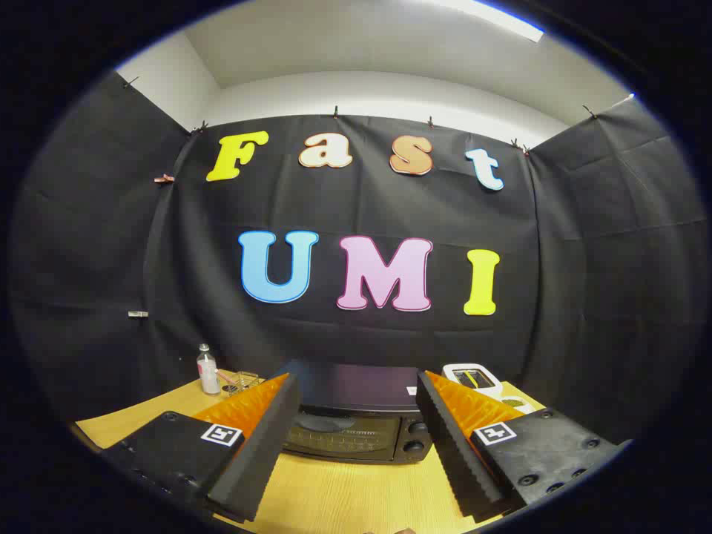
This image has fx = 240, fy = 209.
Compared with the black toaster oven at (357, 419), pixel (440, 358) is farther from the lens by 55.5 centimetres.
The distance from the black toaster oven at (357, 419) to pixel (440, 358) is 66.3 centimetres.
Relative to the camera, pixel (505, 139) sits at a depth of 106.7 centimetres.
